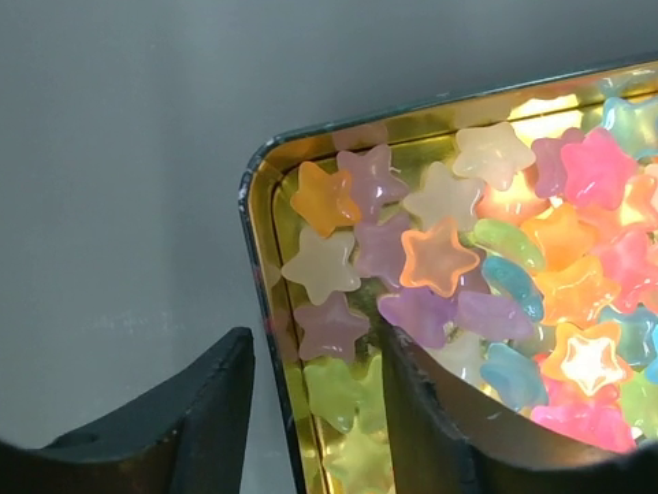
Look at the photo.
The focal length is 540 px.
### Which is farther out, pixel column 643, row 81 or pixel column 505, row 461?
pixel column 643, row 81

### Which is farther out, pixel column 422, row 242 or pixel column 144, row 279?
pixel column 144, row 279

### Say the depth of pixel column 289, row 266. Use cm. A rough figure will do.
14 centimeters

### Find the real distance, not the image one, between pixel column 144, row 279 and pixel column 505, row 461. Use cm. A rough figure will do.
13 centimeters

